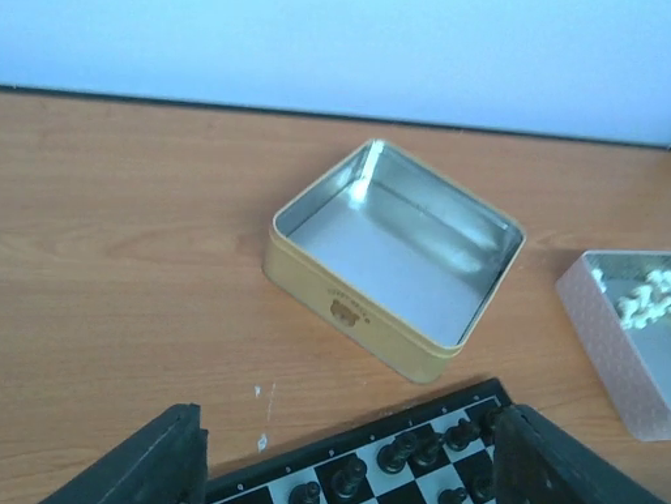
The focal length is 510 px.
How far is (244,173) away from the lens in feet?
1.725

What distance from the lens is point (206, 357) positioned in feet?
1.264

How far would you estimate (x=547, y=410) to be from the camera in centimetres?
42.4

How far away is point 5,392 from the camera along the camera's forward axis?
335 millimetres

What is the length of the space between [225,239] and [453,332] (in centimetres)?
22.0

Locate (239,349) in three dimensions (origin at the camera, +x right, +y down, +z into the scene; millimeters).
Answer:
(-74, 75, 396)

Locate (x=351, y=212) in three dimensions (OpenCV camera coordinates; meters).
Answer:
(0.017, -0.041, 0.521)

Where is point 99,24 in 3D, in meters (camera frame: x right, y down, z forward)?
(-0.243, -0.235, 0.526)

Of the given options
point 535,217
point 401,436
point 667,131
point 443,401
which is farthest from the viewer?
point 667,131

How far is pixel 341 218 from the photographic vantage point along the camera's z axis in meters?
0.511

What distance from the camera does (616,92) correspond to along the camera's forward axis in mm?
721

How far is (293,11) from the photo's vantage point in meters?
0.550

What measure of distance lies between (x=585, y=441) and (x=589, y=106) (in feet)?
1.697

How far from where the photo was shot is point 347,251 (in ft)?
1.592

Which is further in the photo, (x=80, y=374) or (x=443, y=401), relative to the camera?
(x=443, y=401)

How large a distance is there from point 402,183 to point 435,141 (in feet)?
0.466

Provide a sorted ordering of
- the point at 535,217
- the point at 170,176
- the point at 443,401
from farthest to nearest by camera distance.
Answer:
the point at 535,217
the point at 170,176
the point at 443,401

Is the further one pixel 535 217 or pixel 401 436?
pixel 535 217

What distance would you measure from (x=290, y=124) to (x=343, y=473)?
1.311ft

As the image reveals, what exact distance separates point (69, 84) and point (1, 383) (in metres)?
0.368

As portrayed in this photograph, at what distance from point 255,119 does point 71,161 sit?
7.94 inches

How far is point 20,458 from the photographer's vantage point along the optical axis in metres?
0.312

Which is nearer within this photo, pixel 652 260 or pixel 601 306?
pixel 601 306
